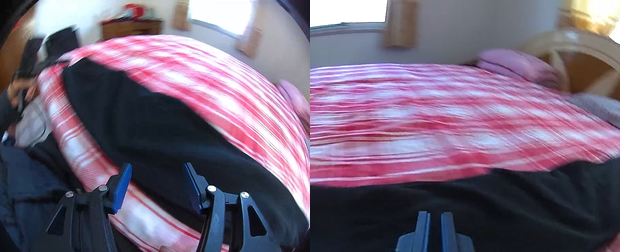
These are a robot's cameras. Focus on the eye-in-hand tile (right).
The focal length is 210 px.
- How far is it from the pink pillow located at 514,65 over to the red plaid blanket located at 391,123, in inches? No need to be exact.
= 49
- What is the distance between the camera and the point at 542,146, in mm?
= 430
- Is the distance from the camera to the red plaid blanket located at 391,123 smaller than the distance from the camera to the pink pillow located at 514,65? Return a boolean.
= true
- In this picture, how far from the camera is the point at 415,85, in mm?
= 757
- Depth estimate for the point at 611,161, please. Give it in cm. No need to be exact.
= 40
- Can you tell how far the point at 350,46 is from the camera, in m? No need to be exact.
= 1.87
